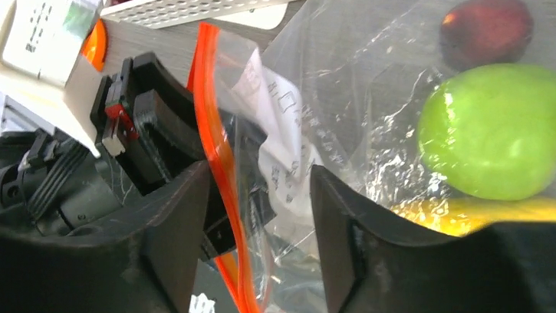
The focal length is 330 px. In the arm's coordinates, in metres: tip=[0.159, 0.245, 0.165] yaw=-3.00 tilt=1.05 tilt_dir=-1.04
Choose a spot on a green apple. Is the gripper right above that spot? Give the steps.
Green apple: pixel (502, 170)
Where the gripper would land: (362, 162)
Offset right in the image: about 0.094 m
Offset up in the image: about -0.001 m
Image right, in the arm's axes = (cos(yaw), sin(yaw)) = (cos(-3.00), sin(-3.00)) = (-0.990, -0.141)
Image up, in the arm's axes = (-sin(yaw), cos(yaw)) = (0.141, -0.990)
Move = offset right * image right + offset up * image up = 0.094 * (-0.990, -0.141) + (-0.001) * (0.141, -0.990) = (-0.093, -0.012) m
Goal = tip + move = (0.159, 0.245) + (-0.093, -0.012) = (0.066, 0.233) m
Length of the move = sqrt((-0.093)^2 + (-0.012)^2) = 0.094 m
Lined up (within 0.02 m)? 0.094 >= 0.02, so no
